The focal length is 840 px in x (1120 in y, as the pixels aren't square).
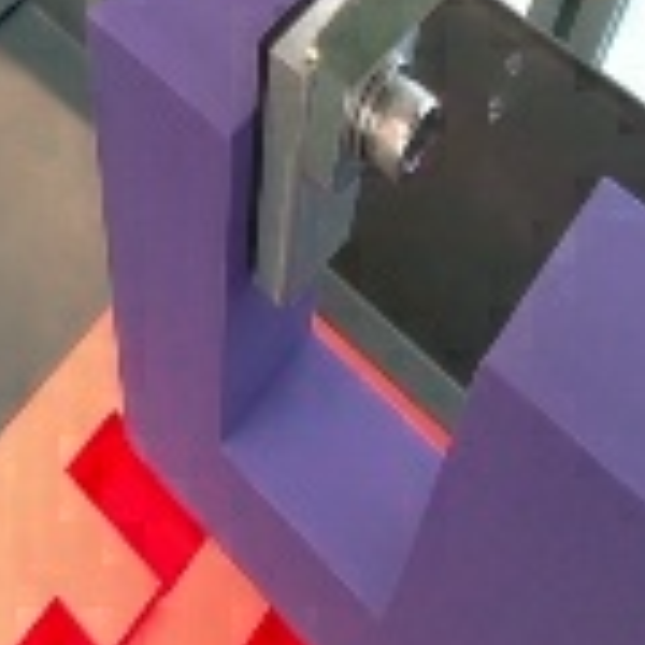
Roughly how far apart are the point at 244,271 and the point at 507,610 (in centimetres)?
5.8

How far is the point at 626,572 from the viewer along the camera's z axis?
0.11 m

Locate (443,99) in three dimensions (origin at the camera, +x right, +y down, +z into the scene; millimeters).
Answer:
(59, -84, 440)

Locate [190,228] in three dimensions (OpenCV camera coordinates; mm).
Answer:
(-22, -12, 137)

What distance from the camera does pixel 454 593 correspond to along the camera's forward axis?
0.452 ft

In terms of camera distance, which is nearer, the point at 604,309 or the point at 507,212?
the point at 604,309

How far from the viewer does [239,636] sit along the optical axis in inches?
14.26

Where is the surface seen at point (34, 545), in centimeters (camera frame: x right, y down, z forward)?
(-12.7, 7.4, 35.5)

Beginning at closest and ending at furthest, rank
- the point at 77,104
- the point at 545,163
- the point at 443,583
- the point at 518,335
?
the point at 518,335
the point at 443,583
the point at 545,163
the point at 77,104

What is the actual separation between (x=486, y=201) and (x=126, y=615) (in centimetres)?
23.7

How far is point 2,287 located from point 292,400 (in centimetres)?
34.4

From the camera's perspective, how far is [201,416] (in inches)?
6.67

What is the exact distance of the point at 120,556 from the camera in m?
0.36

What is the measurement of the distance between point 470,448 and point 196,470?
8.3cm

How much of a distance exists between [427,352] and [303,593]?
1.061ft

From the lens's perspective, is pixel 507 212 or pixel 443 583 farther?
pixel 507 212

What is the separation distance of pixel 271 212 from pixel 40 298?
0.37 m

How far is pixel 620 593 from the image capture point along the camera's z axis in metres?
0.11

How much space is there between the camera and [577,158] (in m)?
0.41

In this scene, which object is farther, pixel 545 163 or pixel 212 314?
pixel 545 163

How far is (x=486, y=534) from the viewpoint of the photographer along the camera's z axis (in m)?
0.12

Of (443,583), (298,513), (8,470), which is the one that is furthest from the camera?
(8,470)

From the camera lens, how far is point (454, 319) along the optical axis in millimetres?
478
